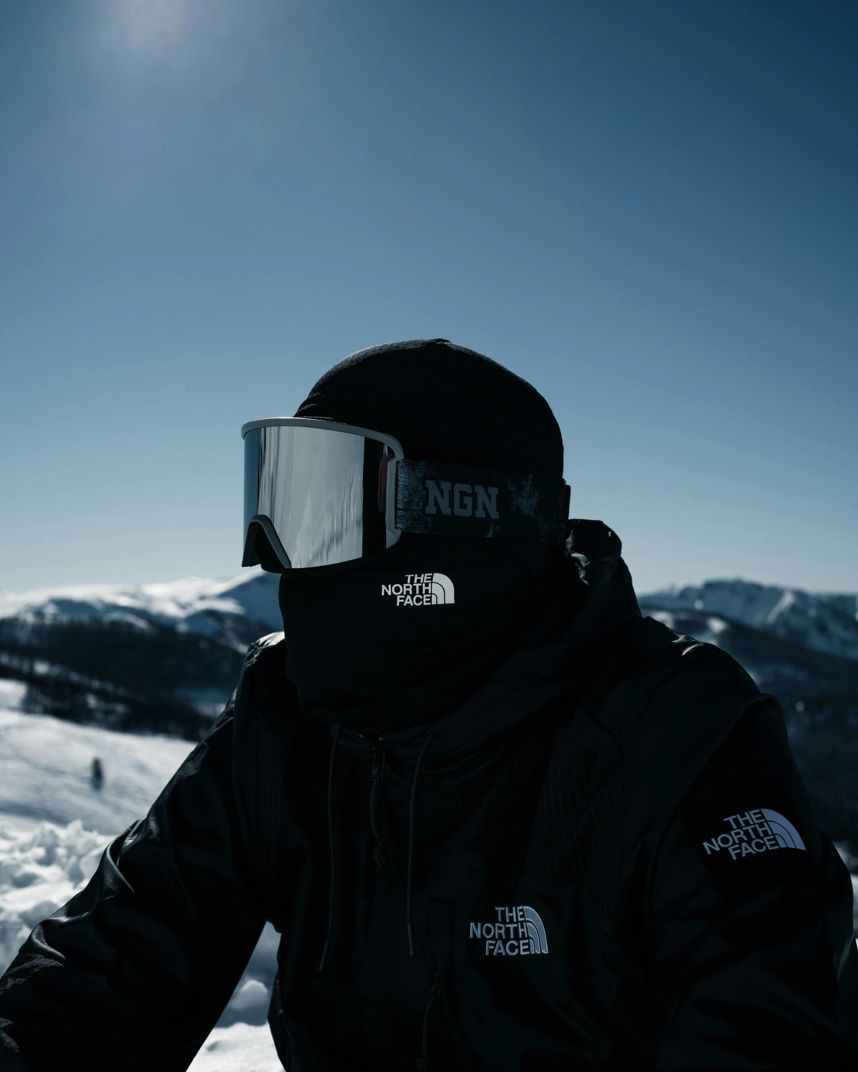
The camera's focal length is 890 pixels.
1. how far away is the black ski goggles at [373, 497] from the mirrored goggle lens at [313, 495]
Give it in inches.
2.0
2. Determine whether the drawstring cord at [329, 850] or the black ski goggles is larger by longest dimension.
black ski goggles
3. So how far away from us is the drawstring cord at [329, 850] in this picture? Give it in inches.
26.4
4. Checking: how far is the black neck gaiter from my camera right now? Give it in inches.
25.6
5. To grasp the goggle strap, what opening width is needed? Give it in inches.
1.9
